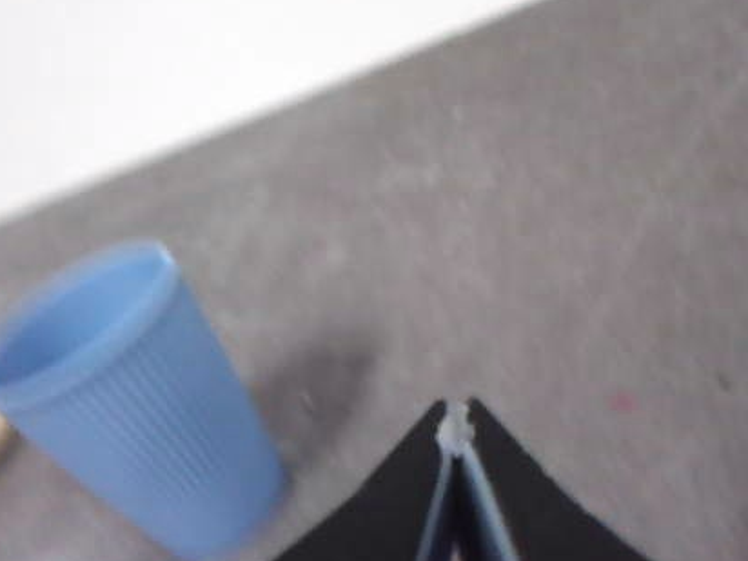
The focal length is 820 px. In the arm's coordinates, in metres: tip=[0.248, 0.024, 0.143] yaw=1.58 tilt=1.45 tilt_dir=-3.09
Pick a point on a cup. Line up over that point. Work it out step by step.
Cup: pixel (135, 393)
Spot straight below the gripper: below the image
Error right in the image: about -0.135 m
Error up in the image: about 0.122 m
Image right, in the arm's axes = (cos(yaw), sin(yaw)) = (cos(1.58), sin(1.58)) = (-0.009, 1.000)
Image up, in the arm's axes = (-sin(yaw), cos(yaw)) = (-1.000, -0.009)
Move = error right * image right + error up * image up = -0.135 * (-0.009, 1.000) + 0.122 * (-1.000, -0.009) = (-0.121, -0.136) m
Goal = tip + move = (0.248, 0.024) + (-0.121, -0.136) = (0.127, -0.112) m
Length of the move = sqrt((-0.121)^2 + (-0.136)^2) = 0.182 m
Lined up before moving (within 0.02 m)? 0.182 >= 0.02, so no
